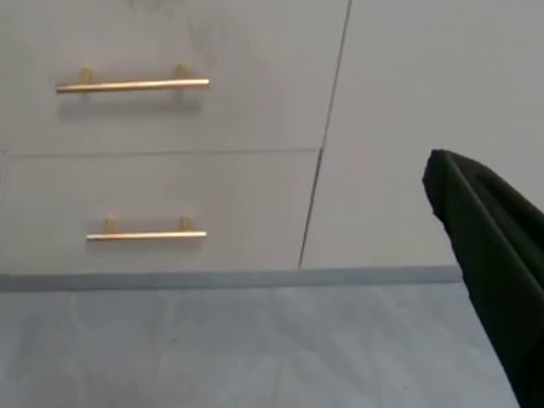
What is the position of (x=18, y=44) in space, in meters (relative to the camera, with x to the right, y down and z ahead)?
(-0.261, -0.166, 0.546)

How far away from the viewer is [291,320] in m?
0.906

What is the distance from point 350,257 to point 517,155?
0.906 feet

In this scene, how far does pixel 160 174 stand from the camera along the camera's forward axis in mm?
722

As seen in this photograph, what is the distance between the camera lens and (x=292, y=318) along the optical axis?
0.908 meters

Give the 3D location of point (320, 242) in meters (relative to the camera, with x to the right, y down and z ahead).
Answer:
(0.069, 0.056, 0.879)

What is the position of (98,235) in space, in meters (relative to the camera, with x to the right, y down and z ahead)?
(-0.241, 0.043, 0.764)

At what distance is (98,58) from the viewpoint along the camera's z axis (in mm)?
576

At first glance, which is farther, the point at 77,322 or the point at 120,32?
the point at 77,322

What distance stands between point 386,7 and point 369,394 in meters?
0.539

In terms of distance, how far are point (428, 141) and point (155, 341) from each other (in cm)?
48.2

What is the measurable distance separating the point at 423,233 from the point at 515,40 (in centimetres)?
32.6

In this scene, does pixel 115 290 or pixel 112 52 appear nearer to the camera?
pixel 112 52

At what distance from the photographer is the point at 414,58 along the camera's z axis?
25.33 inches

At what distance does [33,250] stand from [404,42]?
1.916 ft

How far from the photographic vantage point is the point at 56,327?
33.67 inches

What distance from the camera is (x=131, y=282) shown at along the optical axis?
35.07 inches

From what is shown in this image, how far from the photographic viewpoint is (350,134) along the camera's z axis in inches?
28.24

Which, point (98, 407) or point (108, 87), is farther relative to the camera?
point (98, 407)

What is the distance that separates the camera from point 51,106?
2.013 ft

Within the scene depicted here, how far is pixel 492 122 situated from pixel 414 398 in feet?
1.310
